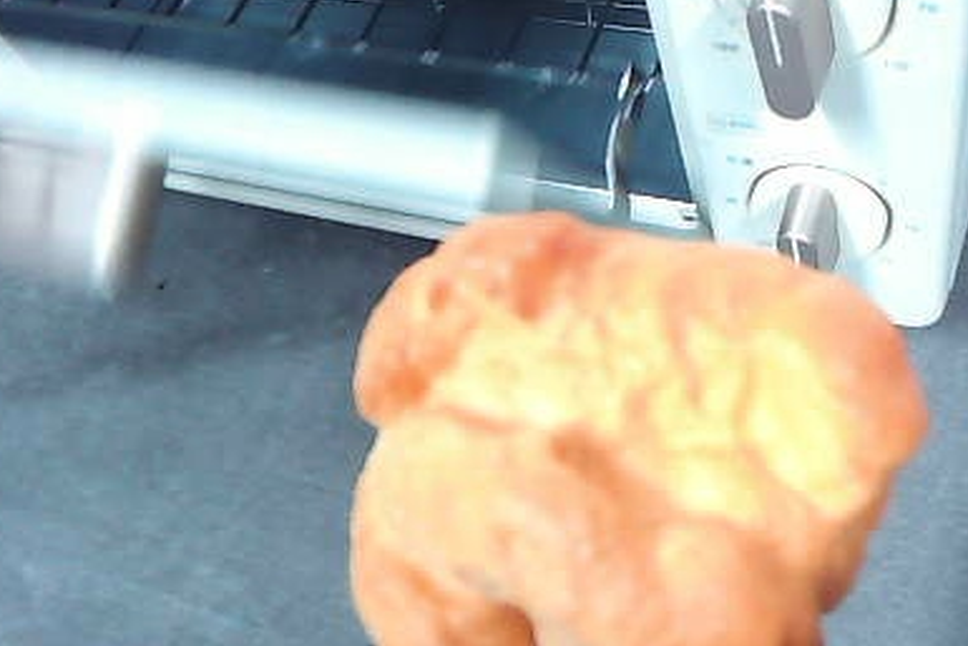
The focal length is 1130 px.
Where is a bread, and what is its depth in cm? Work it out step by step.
Location: (647, 438)
Edges: (355, 591), (846, 591)
Apparent size = 846 − 355 = 491 px
Real size ≈ 4.0 cm
Distance from the camera = focal length × real size / apparent size = 1130 × 4.0 / 491 = 9.2 cm
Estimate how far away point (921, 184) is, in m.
0.27
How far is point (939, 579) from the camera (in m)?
0.32
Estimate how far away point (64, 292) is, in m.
0.44
